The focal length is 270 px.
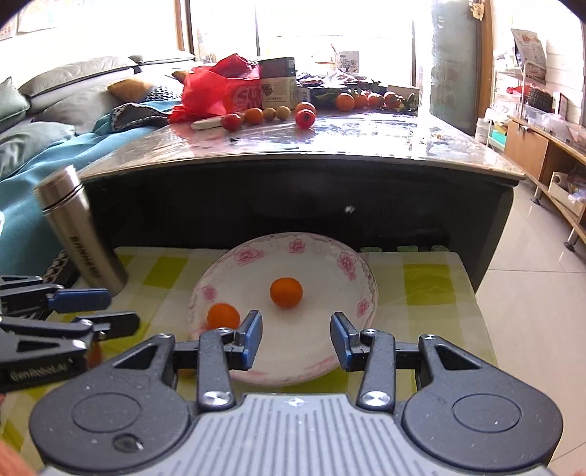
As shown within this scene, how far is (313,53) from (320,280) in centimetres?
258.2

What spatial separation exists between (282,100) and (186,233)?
1.271ft

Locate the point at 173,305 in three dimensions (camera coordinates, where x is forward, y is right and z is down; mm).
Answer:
(302, -146, 61)

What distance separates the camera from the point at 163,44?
5.296ft

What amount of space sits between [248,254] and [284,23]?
267.1 centimetres

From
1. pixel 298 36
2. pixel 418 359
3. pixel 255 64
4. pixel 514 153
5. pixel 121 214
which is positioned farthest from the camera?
pixel 298 36

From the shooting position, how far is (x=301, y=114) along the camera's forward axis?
1.120 feet

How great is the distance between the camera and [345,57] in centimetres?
98.0

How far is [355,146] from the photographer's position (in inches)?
10.69

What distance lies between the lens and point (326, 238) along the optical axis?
305 millimetres

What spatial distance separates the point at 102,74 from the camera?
0.940 meters

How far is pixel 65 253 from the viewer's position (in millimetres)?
341

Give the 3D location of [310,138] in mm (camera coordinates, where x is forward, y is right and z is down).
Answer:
(300, 18, -135)

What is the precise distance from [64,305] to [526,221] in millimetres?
1483

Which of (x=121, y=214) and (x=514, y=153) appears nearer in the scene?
(x=121, y=214)

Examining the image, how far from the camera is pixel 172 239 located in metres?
0.375

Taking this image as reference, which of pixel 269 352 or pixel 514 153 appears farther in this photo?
pixel 514 153

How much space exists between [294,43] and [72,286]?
8.679 feet

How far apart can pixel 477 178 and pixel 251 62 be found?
58.3 cm

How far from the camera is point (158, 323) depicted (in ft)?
0.923

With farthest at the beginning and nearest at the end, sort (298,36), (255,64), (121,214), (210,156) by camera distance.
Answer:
(298,36) > (255,64) > (121,214) > (210,156)

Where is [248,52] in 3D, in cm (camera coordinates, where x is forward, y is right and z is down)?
(213.8, -46.4, -199.7)

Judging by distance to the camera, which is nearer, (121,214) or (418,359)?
(418,359)
